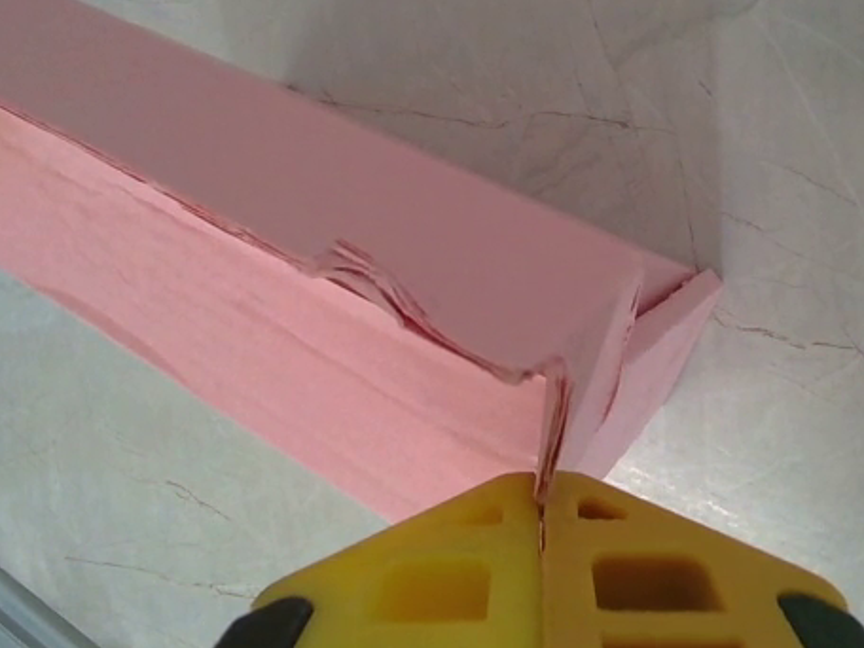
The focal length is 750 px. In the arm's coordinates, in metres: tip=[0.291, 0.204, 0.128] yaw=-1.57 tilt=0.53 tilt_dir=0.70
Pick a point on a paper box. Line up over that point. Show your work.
Paper box: pixel (311, 207)
Spot straight below the gripper: (688, 341)
Offset right in the image ≈ -0.034 m
Offset up in the image ≈ 0.039 m
Image right, in the arm's axes = (cos(yaw), sin(yaw)) = (cos(-1.57), sin(-1.57)) = (0.001, -1.000)
Image up, in the arm's axes = (-sin(yaw), cos(yaw)) = (1.000, 0.001)
Move = offset right × image right + offset up × image up = -0.034 × (0.001, -1.000) + 0.039 × (1.000, 0.001) = (0.039, 0.034) m
Target = tip + move = (0.291, 0.204) + (0.039, 0.034) = (0.330, 0.238) m
Length of the move = √(0.039² + 0.034²) = 0.052 m
Lined up already (within 0.02 m)? 0.052 ≥ 0.02, so no
